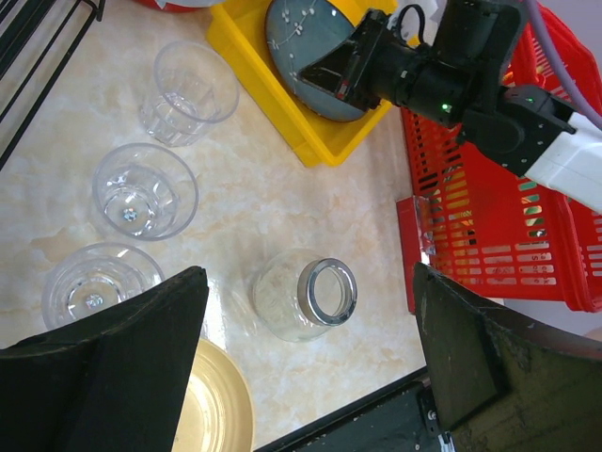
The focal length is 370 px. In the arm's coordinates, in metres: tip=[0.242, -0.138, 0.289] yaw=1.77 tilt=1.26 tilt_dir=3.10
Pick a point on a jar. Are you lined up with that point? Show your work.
Jar: at (304, 291)
Where the gripper would land if it went straight down: (145, 315)
Gap right in the picture ~ 0.122 m
Gap up in the picture ~ 0.022 m
Picture right, in the arm's axes = (cos(yaw), sin(yaw)) = (cos(1.77), sin(1.77)) = (-0.198, 0.980)
Picture up, in the arm's axes = (-sin(yaw), cos(yaw)) = (-0.980, -0.198)
Move = gap right * picture right + gap up * picture up = 0.122 * (-0.198, 0.980) + 0.022 * (-0.980, -0.198) = (-0.046, 0.115) m
Target = tip + move = (0.242, -0.138) + (-0.046, 0.115) = (0.196, -0.023) m
Length of the move = sqrt((-0.046)**2 + 0.115**2) = 0.124 m
Lined up (within 0.02 m)? 0.124 >= 0.02, so no
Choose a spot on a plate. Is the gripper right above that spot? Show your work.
Plate: at (216, 418)
Where the gripper would land if it went straight down: (145, 315)
Gap right in the picture ~ 0.083 m
Gap up in the picture ~ -0.101 m
Picture right, in the arm's axes = (cos(yaw), sin(yaw)) = (cos(1.77), sin(1.77)) = (-0.198, 0.980)
Picture up, in the arm's axes = (-sin(yaw), cos(yaw)) = (-0.980, -0.198)
Move = gap right * picture right + gap up * picture up = 0.083 * (-0.198, 0.980) + (-0.101) * (-0.980, -0.198) = (0.083, 0.101) m
Target = tip + move = (0.242, -0.138) + (0.083, 0.101) = (0.325, -0.037) m
Length of the move = sqrt(0.083**2 + 0.101**2) = 0.131 m
Lined up (within 0.02 m)? 0.131 >= 0.02, so no
